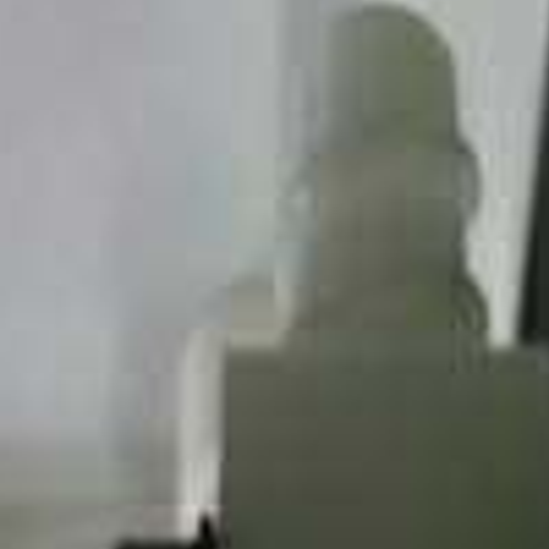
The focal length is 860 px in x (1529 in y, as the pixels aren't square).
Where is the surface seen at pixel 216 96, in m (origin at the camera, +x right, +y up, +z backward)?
(-0.011, 0.020, -0.172)

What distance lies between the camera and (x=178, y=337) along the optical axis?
0.617ft

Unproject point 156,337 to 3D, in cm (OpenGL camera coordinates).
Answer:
(-2.5, -0.7, -18.8)

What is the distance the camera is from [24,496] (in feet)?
0.648

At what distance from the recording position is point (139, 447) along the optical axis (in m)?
0.196

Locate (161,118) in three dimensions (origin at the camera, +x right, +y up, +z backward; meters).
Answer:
(-0.022, 0.018, -0.173)

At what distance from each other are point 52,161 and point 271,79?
0.044 m

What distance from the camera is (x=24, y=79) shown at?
0.551ft

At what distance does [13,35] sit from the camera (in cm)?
16.5

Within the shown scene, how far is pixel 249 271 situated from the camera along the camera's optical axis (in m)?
0.186

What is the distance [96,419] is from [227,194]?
0.042 m

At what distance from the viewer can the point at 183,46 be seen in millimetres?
168

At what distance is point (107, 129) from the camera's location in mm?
173

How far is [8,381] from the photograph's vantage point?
189 millimetres

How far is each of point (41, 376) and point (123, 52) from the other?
4.6 cm

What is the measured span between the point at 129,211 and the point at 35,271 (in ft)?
0.067
